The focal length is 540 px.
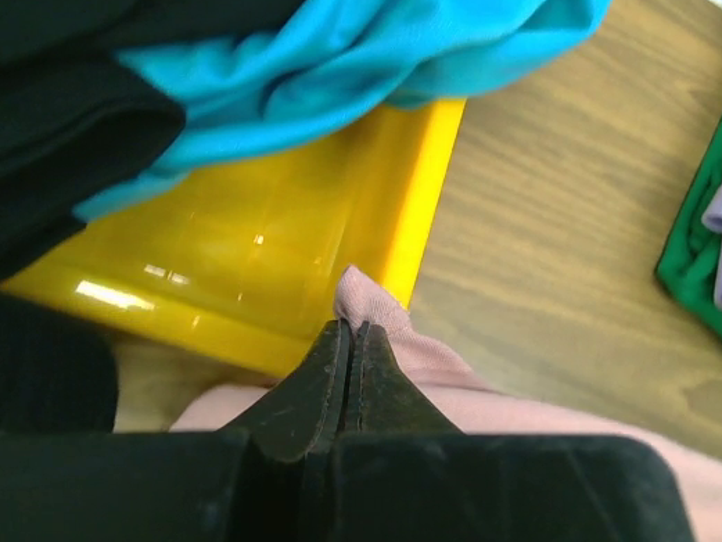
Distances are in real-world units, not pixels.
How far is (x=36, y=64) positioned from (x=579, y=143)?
24.7 centimetres

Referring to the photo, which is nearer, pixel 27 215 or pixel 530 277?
pixel 27 215

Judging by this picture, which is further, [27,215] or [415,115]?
[415,115]

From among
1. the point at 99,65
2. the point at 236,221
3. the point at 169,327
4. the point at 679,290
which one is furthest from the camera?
the point at 679,290

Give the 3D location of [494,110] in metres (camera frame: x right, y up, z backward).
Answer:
(0.066, 0.080, -0.268)

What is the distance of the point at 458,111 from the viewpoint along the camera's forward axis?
19.1 cm

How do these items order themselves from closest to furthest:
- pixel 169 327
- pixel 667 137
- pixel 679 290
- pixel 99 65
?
pixel 99 65
pixel 169 327
pixel 679 290
pixel 667 137

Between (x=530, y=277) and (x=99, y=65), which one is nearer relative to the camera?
(x=99, y=65)

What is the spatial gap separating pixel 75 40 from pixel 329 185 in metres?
0.12

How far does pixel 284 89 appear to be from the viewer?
0.17 meters

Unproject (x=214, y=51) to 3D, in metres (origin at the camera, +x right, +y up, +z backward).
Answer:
(-0.040, 0.060, -0.150)

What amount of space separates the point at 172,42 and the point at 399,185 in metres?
0.09

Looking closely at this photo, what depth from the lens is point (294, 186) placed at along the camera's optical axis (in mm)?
233

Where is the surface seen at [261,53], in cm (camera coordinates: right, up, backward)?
(-2.8, 6.0, -15.1)

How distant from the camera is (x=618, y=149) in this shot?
28.9 centimetres

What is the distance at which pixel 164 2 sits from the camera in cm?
14.0

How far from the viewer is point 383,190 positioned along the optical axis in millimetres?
205

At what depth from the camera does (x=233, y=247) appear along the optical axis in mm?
223

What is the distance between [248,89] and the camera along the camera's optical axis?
16.1cm

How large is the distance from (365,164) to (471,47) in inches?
3.03

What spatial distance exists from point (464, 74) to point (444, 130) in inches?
0.82

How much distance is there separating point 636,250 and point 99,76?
0.26m

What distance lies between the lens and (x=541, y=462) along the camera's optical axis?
3.3 centimetres
